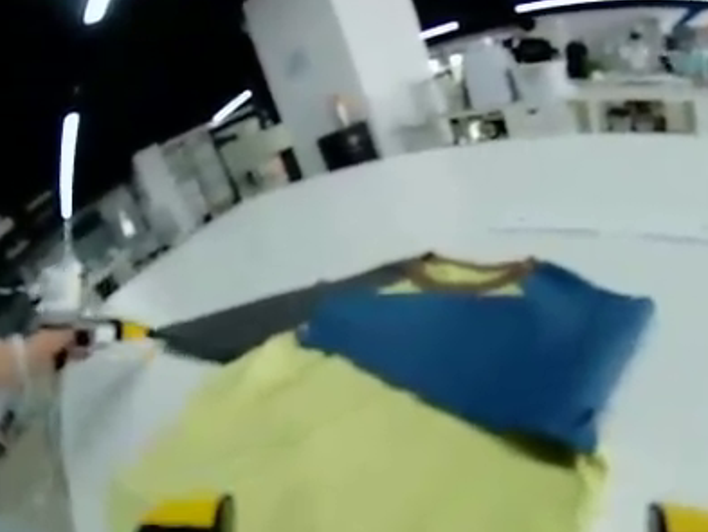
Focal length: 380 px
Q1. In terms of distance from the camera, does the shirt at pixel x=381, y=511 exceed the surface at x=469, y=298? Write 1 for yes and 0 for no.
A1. 0

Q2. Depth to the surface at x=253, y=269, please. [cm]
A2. ~68.4 cm

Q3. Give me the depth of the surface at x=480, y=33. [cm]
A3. ~507.2 cm

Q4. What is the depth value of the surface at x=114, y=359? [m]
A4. ~0.628 m

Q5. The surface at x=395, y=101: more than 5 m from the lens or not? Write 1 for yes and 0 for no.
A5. 0

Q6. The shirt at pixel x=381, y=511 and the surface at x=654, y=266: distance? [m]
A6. ~0.307 m

